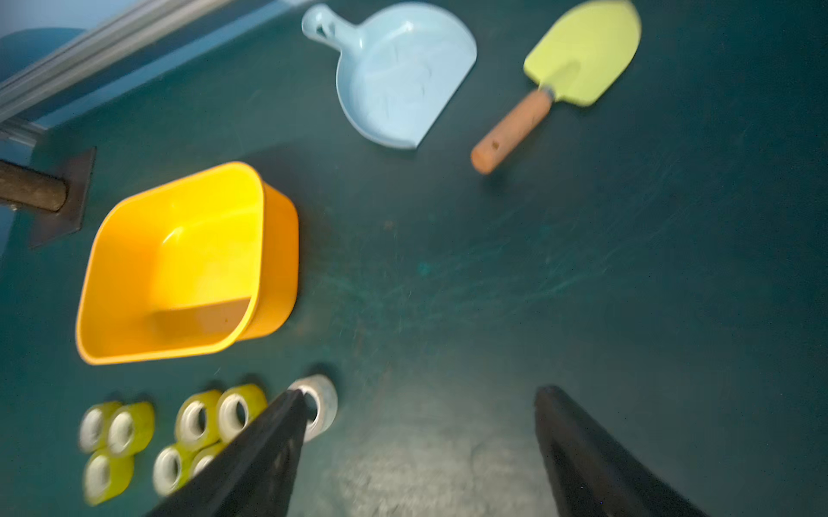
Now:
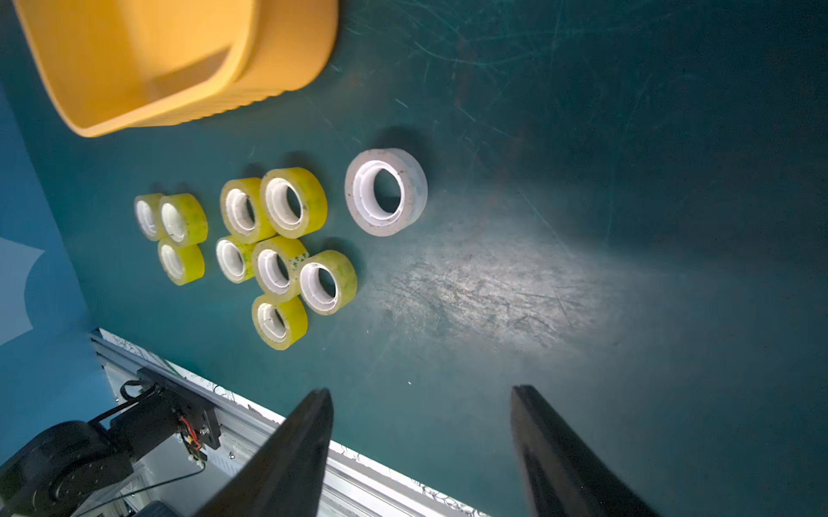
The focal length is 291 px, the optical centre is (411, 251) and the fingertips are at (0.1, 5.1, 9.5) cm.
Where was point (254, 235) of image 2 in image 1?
[200, 443]
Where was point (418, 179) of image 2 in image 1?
[330, 398]
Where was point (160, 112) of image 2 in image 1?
[167, 356]
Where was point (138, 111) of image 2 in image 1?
[148, 353]
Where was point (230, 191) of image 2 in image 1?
[191, 402]
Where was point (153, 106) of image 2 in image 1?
[163, 352]
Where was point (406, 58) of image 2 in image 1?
[330, 325]
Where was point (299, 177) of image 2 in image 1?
[251, 393]
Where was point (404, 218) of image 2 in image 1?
[318, 427]
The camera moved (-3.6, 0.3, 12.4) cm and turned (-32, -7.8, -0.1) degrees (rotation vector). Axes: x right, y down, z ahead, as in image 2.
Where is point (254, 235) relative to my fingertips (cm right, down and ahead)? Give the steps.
Match in image 1: (200, 443)
Lens distortion: small, but non-square pixels can throw off triangulation
Estimated depth ≈ 23.1 cm
Right of the camera ≈ -12.5 cm
Down from the camera ≈ -1.1 cm
Offset = (right, down, depth) − fingertips = (-12.5, -1.1, 23.1) − (0.1, 5.1, 9.5) = (-12.6, -6.2, 13.6) cm
If I closed now, would that point be between the fingertips? no
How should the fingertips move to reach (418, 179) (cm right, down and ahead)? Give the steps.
Match in image 1: (330, 398)
Lens distortion: small, but non-square pixels can throw off triangulation
Estimated depth ≈ 16.3 cm
Right of the camera ≈ 0.4 cm
Down from the camera ≈ -3.7 cm
Offset = (right, down, depth) − fingertips = (0.4, -3.7, 16.3) − (0.1, 5.1, 9.5) = (0.3, -8.8, 6.8) cm
If I closed now, would that point be between the fingertips? no
